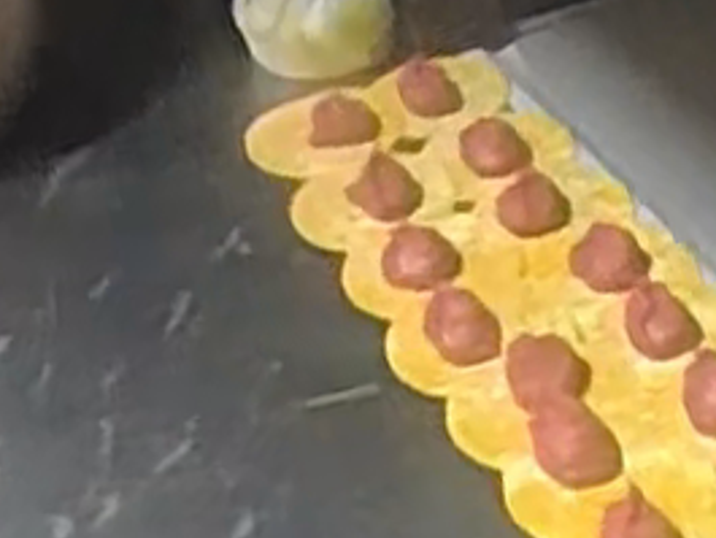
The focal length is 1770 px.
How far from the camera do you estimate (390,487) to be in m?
0.765

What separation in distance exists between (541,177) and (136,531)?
28.9cm

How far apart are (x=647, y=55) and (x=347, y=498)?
0.494 m

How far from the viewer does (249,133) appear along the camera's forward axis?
3.119ft

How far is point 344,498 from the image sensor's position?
0.763 m

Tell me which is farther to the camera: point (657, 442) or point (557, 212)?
point (557, 212)

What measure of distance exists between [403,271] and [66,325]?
0.583ft

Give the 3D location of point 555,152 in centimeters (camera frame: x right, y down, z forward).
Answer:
(10.3, -6.1, 92.2)

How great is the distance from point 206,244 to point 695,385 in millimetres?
268

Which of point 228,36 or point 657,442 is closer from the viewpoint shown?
point 657,442

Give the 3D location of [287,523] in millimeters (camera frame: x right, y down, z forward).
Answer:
(-30, 107, 754)

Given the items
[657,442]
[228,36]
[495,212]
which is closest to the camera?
[657,442]

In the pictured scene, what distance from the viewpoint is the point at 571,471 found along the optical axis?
749mm

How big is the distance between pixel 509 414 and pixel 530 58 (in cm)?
32.3

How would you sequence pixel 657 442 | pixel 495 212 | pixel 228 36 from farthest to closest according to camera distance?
1. pixel 228 36
2. pixel 495 212
3. pixel 657 442

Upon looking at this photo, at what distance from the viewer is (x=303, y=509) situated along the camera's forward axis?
75.9 cm

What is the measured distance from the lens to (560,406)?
0.774 metres

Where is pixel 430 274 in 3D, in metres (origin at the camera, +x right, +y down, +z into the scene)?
(0.035, 0.003, 0.856)

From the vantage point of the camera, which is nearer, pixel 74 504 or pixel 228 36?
pixel 74 504

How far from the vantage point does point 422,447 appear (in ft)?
2.565

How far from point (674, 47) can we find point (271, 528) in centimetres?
52.7

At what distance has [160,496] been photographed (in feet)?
2.547

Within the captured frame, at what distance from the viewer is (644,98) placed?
3.789 ft
